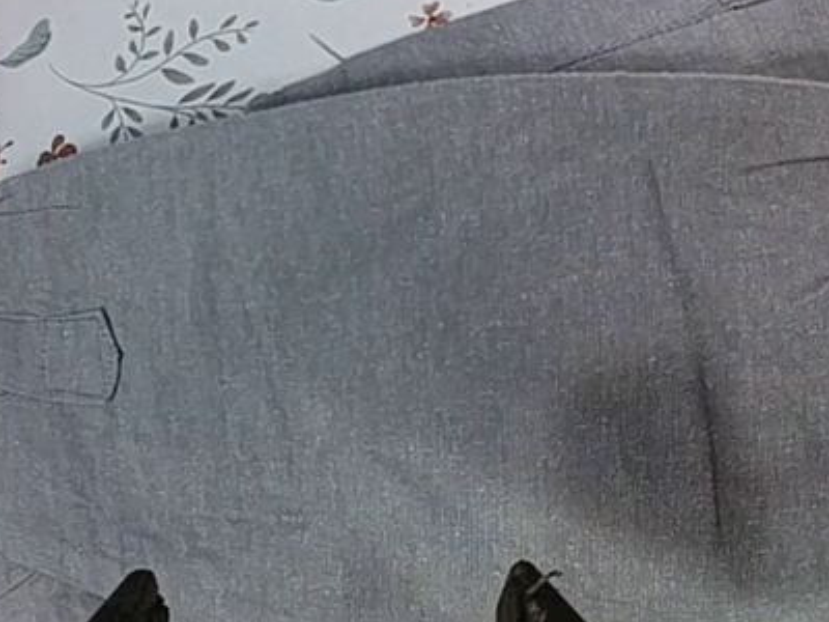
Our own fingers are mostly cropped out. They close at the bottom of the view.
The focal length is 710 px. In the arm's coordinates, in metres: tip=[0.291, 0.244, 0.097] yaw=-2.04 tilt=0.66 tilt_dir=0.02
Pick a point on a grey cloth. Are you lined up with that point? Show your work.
Grey cloth: pixel (324, 357)
Going straight down, the gripper lands at: (432, 491)
Offset right in the image ≈ -0.028 m
Offset up in the image ≈ 0.034 m
Image right, in the arm's axes = (cos(yaw), sin(yaw)) = (cos(-2.04), sin(-2.04)) = (-0.452, -0.892)
Image up, in the arm's axes = (-sin(yaw), cos(yaw)) = (0.892, -0.452)
Move = offset right × image right + offset up × image up = -0.028 × (-0.452, -0.892) + 0.034 × (0.892, -0.452) = (0.043, 0.010) m
Target = tip + move = (0.291, 0.244) + (0.043, 0.010) = (0.334, 0.254) m
Distance to move = √(0.043² + 0.010²) = 0.044 m
Lined up (within 0.02 m)? 0.044 ≥ 0.02, so no
